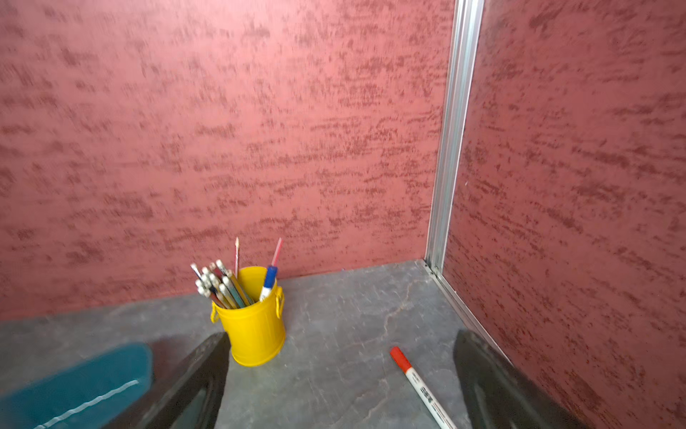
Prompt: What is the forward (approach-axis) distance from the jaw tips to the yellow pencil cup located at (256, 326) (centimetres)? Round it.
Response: Approx. 19cm.

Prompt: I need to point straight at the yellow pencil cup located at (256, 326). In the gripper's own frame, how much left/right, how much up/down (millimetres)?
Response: Left by 127mm, down by 220mm.

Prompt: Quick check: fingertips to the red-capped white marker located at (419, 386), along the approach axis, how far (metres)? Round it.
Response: Approx. 0.14m.

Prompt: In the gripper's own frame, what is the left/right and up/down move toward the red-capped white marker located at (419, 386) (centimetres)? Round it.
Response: Right by 11cm, down by 27cm.

